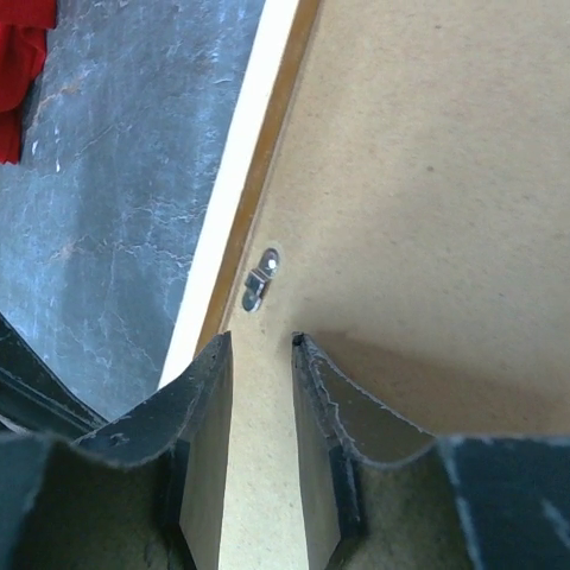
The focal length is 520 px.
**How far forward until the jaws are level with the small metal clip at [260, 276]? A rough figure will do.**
That'd be 1 inch.

